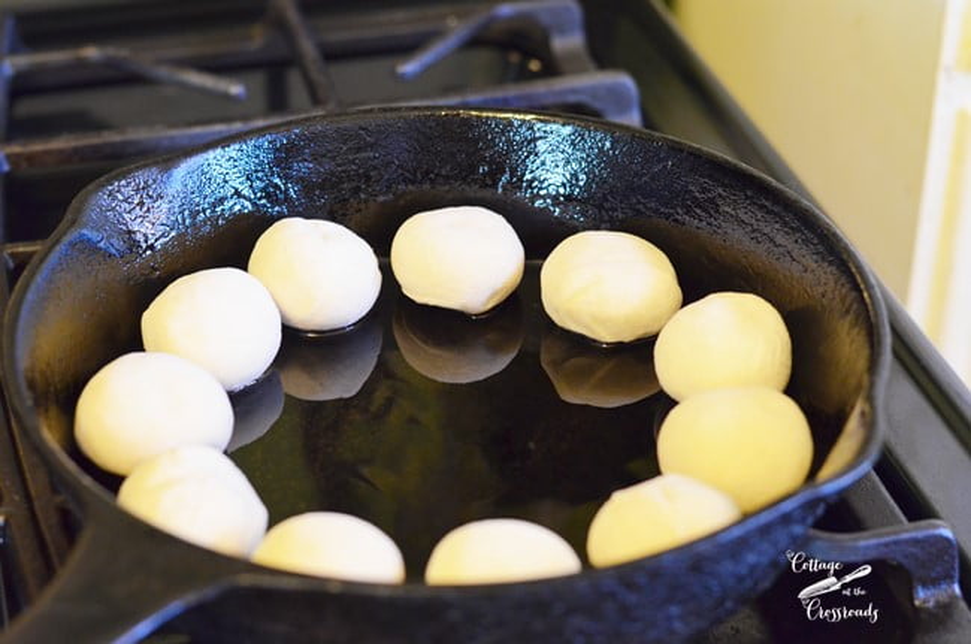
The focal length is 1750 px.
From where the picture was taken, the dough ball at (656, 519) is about 20.4 in away.
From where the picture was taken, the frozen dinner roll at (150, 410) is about 22.6 in away.
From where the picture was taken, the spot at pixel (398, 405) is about 24.8 in away.
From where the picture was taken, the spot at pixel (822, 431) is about 23.3 in away.
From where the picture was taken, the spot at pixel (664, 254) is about 26.1 in away.
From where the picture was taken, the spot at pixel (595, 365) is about 25.5 in away.
